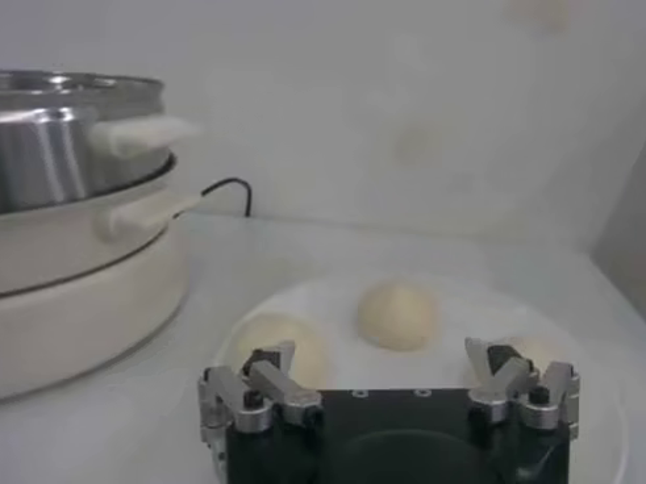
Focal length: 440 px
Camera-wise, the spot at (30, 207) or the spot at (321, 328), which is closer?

the spot at (30, 207)

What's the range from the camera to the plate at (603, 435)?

11.4 in

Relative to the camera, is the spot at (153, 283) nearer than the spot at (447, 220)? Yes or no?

yes

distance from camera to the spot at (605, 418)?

12.1 in

